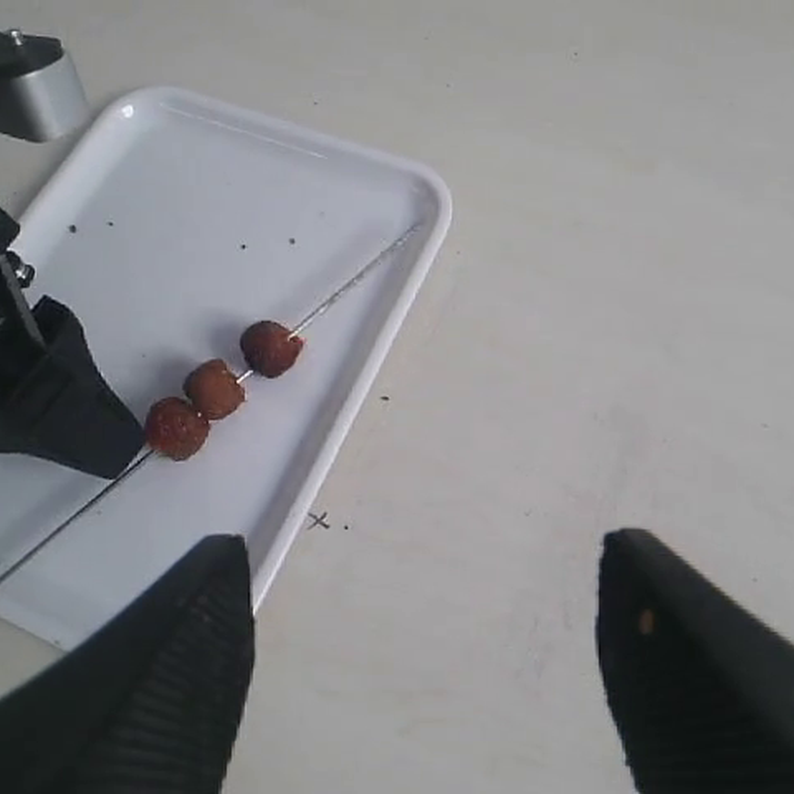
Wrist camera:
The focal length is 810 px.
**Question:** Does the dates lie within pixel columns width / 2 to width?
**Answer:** No

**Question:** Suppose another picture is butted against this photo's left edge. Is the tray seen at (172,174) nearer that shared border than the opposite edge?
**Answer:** Yes

